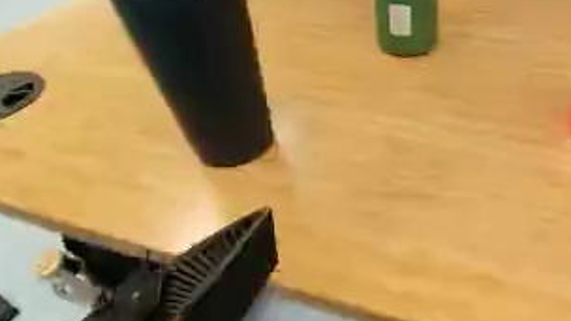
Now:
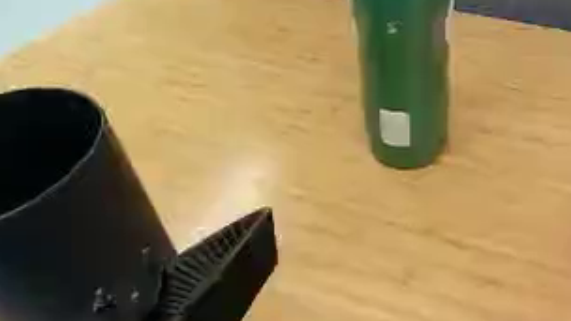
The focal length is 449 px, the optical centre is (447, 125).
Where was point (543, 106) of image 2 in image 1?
[510, 21]
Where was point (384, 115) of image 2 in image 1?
[392, 9]
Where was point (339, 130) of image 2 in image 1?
[353, 37]
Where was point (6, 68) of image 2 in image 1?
[83, 1]
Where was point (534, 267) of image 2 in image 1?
[500, 108]
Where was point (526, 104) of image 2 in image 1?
[497, 20]
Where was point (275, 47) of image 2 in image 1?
out of view
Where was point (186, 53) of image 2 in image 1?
out of view
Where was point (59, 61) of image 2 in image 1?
out of view
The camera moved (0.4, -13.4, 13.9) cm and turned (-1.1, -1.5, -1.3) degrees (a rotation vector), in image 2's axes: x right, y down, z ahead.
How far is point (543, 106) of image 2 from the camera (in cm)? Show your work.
Match in image 1: (510, 21)
Lens distortion: small
With the camera's turn undone = (510, 21) rotated by (1.1, 1.5, 1.3) degrees = (525, 13)
Parallax in y = 13 - 106 = -93 px
Pixels from centre = 13 - 125 = -112 px
Depth = (focal length · move down - pixels from centre · move ahead) / parallax = (449 · (-13.4) - (-112) · 13.9) / (-93) = (-6016.6 - (-1556.8)) / (-93) = -4459.8 / (-93) = 48.0 cm
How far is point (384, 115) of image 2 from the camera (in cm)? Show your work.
Match in image 1: (392, 9)
Lens distortion: small
With the camera's turn undone = (392, 9) rotated by (1.1, 1.5, 1.3) degrees = (406, -1)
Parallax in y = -1 - 115 = -116 px
Pixels from centre = -1 - 125 = -126 px
Depth = (focal length · move down - pixels from centre · move ahead) / parallax = (449 · (-13.4) - (-126) · 13.9) / (-116) = (-6016.6 - (-1751.4)) / (-116) = -4265.2 / (-116) = 36.8 cm
